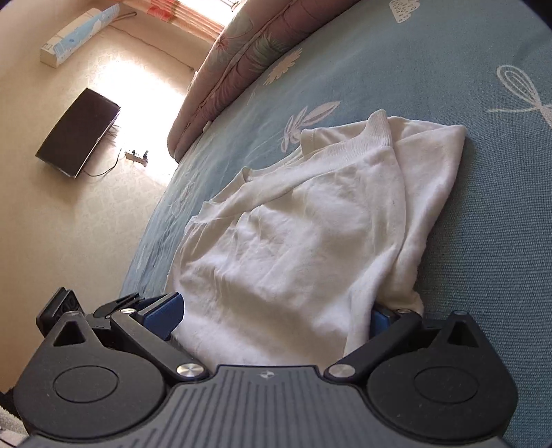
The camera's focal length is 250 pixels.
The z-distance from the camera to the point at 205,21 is 173 cm.
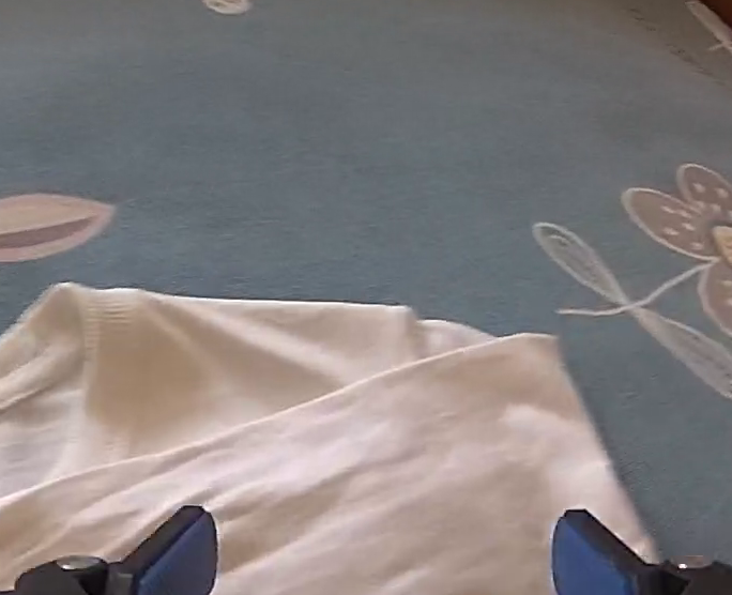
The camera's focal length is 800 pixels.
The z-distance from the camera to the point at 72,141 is 31 cm.
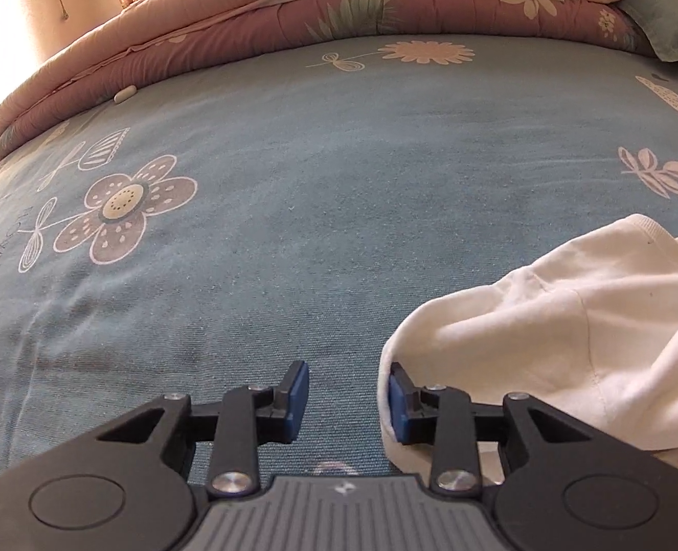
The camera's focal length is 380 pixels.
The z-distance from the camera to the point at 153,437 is 7 cm.
